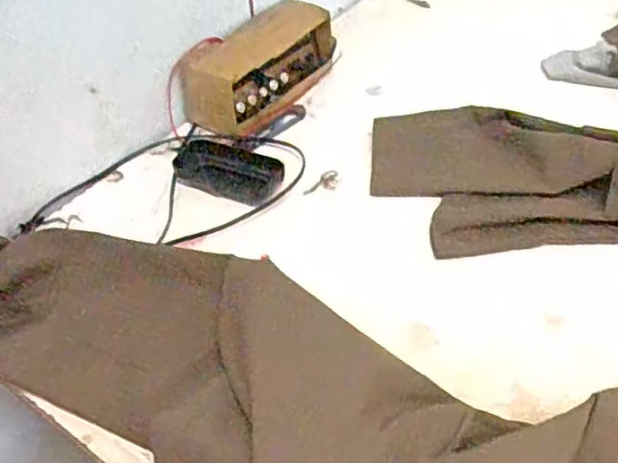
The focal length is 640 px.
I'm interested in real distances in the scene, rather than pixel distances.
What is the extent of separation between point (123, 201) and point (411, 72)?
35.9cm

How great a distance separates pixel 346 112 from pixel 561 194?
0.24 m

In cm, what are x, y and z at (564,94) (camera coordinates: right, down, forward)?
(27.9, -15.0, 69.0)

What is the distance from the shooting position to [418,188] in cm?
59.1

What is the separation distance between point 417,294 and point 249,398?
181 millimetres

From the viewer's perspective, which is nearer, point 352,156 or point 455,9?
point 352,156

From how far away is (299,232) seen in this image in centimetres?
56.9

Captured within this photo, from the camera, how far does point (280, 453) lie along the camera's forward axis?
373 millimetres

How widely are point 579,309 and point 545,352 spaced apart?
0.05m

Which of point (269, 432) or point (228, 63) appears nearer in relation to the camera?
point (269, 432)

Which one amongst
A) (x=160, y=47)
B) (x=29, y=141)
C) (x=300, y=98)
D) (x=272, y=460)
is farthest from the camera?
(x=300, y=98)

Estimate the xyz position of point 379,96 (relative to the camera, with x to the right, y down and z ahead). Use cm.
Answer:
(7.9, -15.2, 70.8)

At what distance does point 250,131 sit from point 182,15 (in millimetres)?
134

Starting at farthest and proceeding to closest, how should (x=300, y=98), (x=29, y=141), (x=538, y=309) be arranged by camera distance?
(x=300, y=98) → (x=29, y=141) → (x=538, y=309)

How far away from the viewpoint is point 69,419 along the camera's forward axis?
1.487ft

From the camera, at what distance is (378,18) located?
0.83 m

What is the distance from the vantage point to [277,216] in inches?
23.03

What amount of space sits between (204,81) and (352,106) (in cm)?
16.3

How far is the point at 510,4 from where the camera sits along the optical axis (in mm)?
841

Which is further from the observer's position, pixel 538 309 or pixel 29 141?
pixel 29 141

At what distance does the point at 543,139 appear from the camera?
0.58 metres

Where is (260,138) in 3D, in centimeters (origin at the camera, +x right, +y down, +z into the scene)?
(-5.1, -9.8, 66.8)

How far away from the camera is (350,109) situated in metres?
0.69
